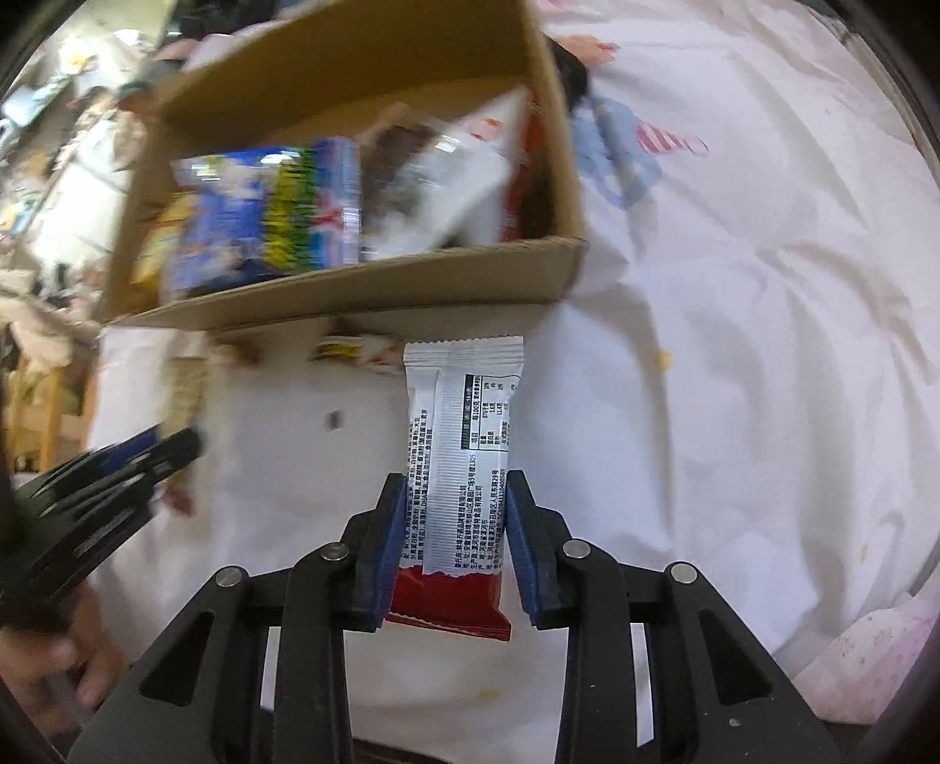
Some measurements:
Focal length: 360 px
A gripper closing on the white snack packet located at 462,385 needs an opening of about 3.2 centimeters.
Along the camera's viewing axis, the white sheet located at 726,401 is 13.2 centimeters out.
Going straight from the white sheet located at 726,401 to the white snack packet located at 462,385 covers 12.2 centimeters.
